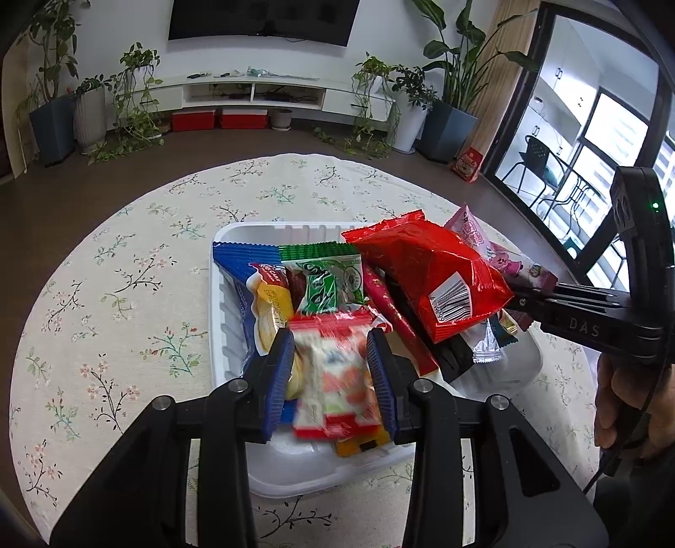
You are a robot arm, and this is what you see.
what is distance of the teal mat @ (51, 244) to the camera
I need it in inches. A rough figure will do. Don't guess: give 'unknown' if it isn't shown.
unknown
In terms of depth, which comes first from the camera: pixel (450, 401) or pixel (172, 131)?
Pixel (450, 401)
Point to a big red bag. Don't guess: give 'unknown' if it isn't shown.
(438, 274)
Does the photo show a blue packet? (Y/N)
Y
depth from camera for pixel (114, 197)
I need it in inches. A rough figure will do.
37 in
Locate a green packet and estimate the distance from the camera (inches). Don't guess: give 'unknown' if it isn't shown.
(325, 274), 6 in
Work out how far pixel (160, 141) is from the floral cloth @ (126, 295). I need it in inches. A rough figure will do. Don't guess: give 'unknown' if it isn't shown.
68 in
